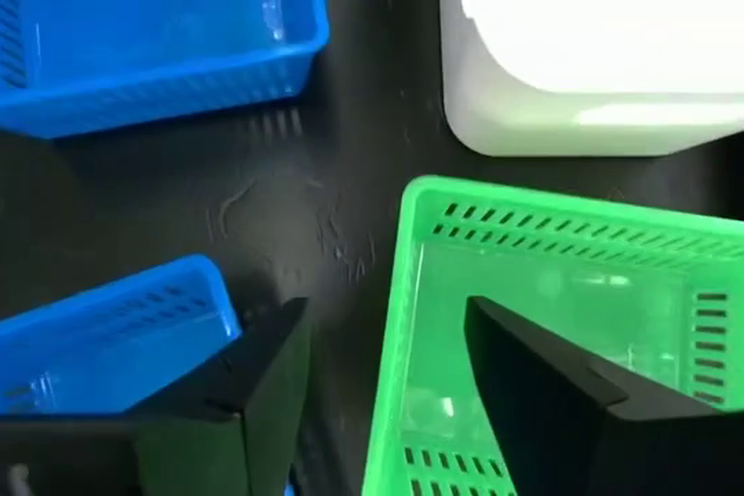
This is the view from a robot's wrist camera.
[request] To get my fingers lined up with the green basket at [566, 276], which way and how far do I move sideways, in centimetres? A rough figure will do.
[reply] right by 8
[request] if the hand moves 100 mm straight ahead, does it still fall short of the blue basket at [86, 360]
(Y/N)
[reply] N
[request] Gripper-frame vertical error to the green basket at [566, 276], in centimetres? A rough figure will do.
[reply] down by 3
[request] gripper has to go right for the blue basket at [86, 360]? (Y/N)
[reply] N
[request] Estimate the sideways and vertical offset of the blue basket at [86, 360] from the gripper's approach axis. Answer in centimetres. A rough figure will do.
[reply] left by 13 and down by 6
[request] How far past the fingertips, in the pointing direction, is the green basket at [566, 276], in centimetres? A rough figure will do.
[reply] 9
